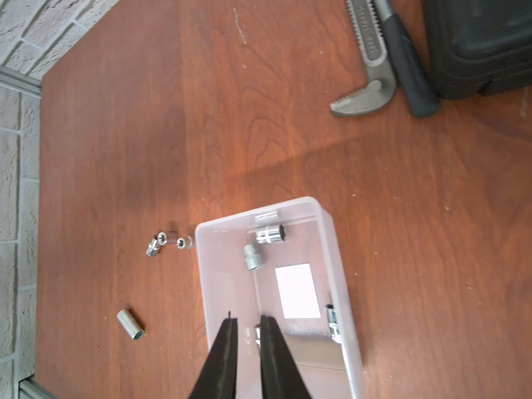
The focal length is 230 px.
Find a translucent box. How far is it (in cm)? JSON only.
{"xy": [207, 284], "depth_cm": 19.5}
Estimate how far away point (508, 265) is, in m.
0.153
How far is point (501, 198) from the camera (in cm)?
15.6
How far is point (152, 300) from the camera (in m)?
0.331
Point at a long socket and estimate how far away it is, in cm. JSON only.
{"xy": [130, 325], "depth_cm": 34.1}
